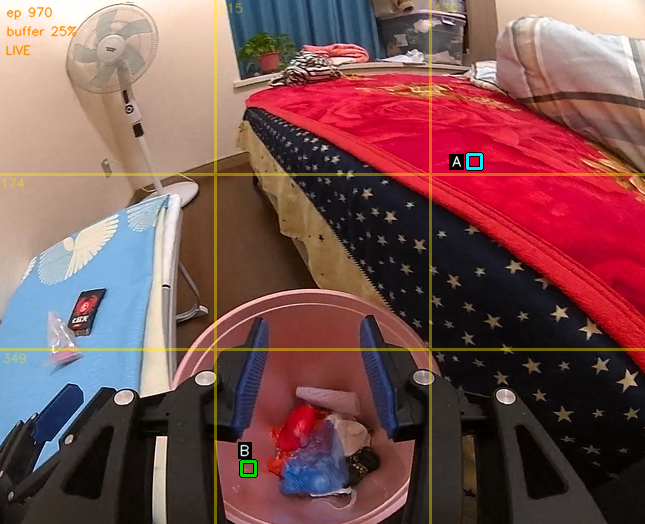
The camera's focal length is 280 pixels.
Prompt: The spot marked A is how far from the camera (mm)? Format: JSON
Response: {"estimate_mm": 214}

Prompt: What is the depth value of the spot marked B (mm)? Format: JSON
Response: {"estimate_mm": 301}

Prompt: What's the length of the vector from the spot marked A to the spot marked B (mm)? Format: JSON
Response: {"estimate_mm": 445}

